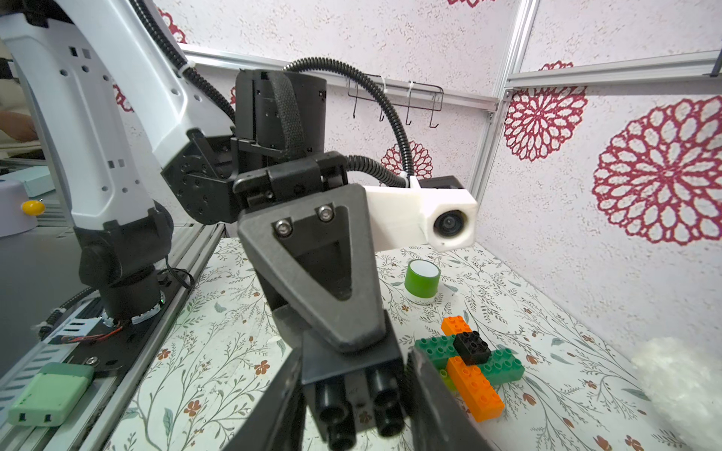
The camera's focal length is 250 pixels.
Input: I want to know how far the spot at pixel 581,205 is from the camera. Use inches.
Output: 20.5 in
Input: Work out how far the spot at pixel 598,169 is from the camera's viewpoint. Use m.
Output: 0.494 m
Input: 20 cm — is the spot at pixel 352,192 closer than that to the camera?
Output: yes
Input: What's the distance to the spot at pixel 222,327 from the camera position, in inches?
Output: 15.0 in
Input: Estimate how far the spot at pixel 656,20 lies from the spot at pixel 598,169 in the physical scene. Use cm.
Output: 22.9 cm
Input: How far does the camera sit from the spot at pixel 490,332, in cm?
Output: 43.7 cm
